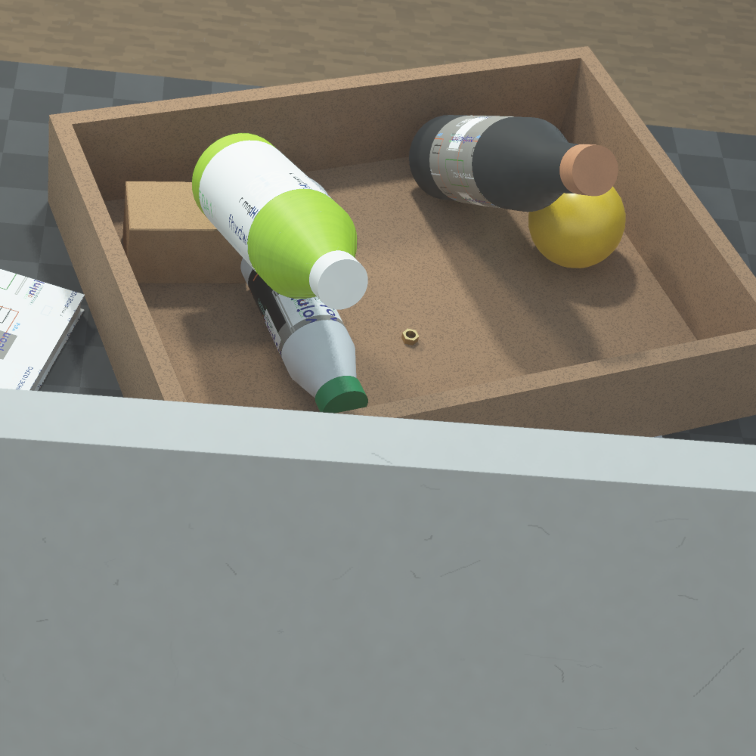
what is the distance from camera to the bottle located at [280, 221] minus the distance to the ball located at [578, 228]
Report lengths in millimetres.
-180 millimeters
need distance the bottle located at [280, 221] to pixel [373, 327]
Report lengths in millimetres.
177 millimeters
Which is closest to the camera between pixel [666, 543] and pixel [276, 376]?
pixel [666, 543]
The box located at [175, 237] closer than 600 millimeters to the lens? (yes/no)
no
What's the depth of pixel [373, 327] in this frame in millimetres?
1140 millimeters
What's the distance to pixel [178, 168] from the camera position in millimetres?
1187 millimeters
